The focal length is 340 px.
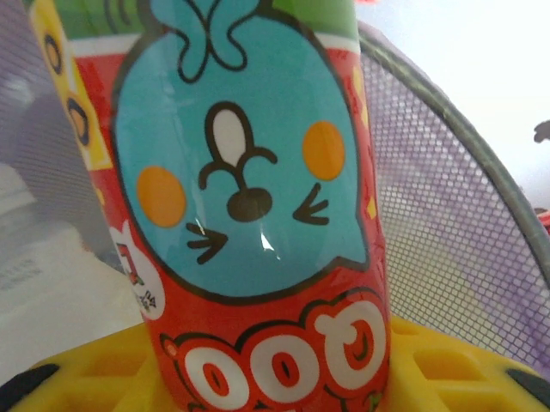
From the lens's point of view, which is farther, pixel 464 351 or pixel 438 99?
pixel 438 99

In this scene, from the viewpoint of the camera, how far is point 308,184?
0.057 metres

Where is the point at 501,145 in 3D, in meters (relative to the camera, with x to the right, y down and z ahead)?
(0.252, -0.067, 0.372)

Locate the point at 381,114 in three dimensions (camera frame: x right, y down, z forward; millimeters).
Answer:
(51, -43, 160)

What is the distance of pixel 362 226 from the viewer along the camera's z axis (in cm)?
6.2

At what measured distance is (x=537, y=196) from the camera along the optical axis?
416 mm

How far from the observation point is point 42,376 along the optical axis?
6.0 centimetres

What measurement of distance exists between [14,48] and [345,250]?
12.3 centimetres

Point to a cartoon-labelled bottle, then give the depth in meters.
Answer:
(249,215), 0.055 meters

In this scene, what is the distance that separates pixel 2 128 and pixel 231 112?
12.1cm

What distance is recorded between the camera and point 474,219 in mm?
156

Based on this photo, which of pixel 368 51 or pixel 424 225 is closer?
pixel 368 51

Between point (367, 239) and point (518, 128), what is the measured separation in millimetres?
383

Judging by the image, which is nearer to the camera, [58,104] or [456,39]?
[58,104]

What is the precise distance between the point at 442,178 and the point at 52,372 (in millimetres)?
162

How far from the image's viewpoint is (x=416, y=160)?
0.164m

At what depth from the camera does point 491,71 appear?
0.313m

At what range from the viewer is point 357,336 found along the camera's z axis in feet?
0.203
